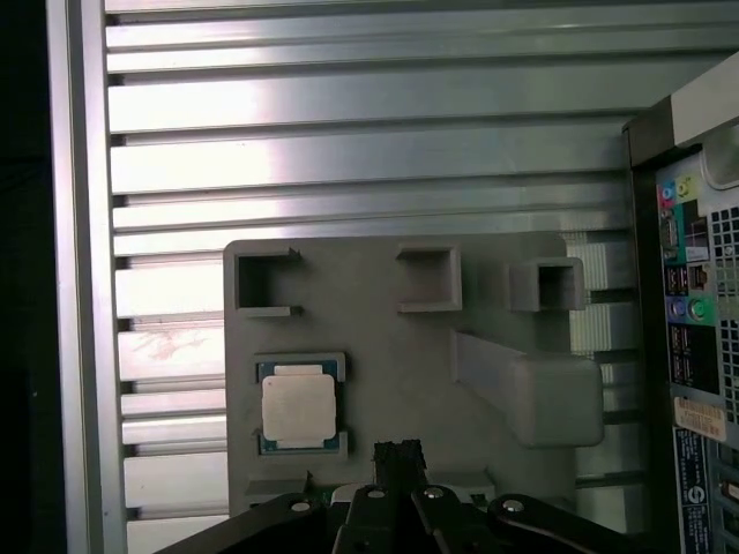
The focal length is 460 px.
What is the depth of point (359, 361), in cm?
28.6
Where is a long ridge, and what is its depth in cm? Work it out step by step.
Pixel: (525, 387)
Opposite edges: (516, 438), (533, 354)
Apparent size = √((533 − 516)² + (438 − 354)²) = 86 px
True size ≈ 2.9 cm
Distance from the camera = focal length × true size / apparent size = 460 × 2.9 / 86 = 15.5 cm
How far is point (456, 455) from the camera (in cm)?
28.6
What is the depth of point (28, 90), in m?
1.12
